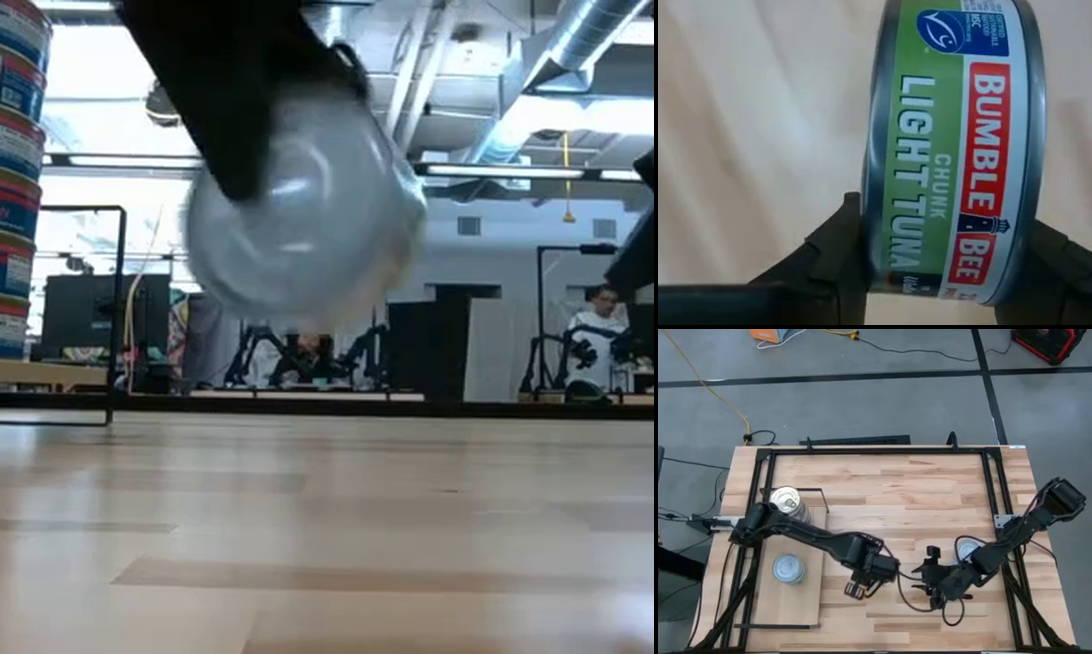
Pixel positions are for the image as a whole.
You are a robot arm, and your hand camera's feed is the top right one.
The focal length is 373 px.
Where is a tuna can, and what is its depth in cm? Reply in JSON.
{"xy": [959, 145], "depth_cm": 6.6}
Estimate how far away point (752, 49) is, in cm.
20.0
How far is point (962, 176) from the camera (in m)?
0.066
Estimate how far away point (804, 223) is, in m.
0.223
